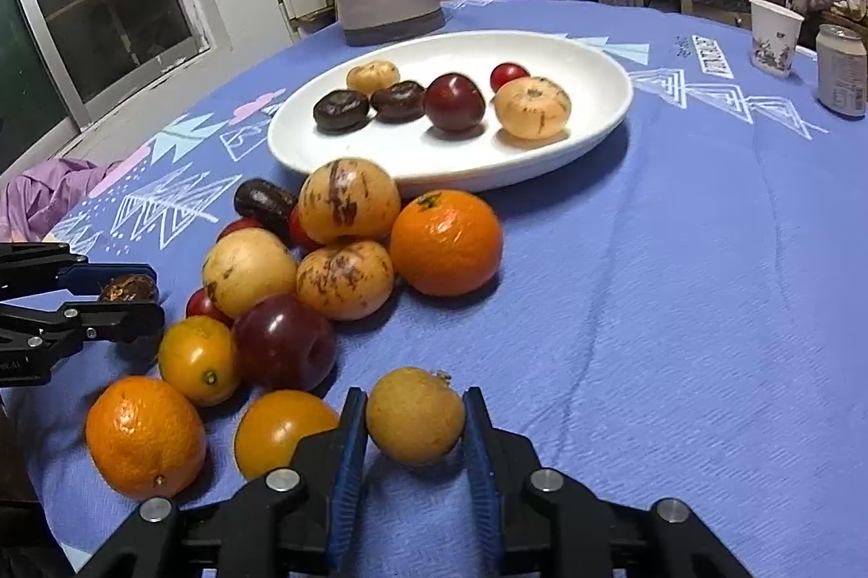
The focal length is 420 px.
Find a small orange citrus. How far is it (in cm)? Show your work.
Position in the image: (447, 237)
Opposite edges: (390, 243), (502, 243)
Apparent size = 502 − 390 = 112 px
Physical size ≈ 4.5 cm
Depth = focal length × physical size / apparent size = 420 × 4.5 / 112 = 16.9 cm
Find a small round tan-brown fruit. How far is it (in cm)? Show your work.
Position in the image: (412, 410)
Opposite edges: (389, 372), (439, 457)
Apparent size = √((439 − 389)² + (457 − 372)²) = 99 px
Physical size ≈ 2.7 cm
Depth = focal length × physical size / apparent size = 420 × 2.7 / 99 = 11.5 cm
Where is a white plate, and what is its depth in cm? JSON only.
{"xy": [302, 144], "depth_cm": 28.4}
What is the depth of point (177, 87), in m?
1.148
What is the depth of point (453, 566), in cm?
10.6
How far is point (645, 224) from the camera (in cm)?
18.4
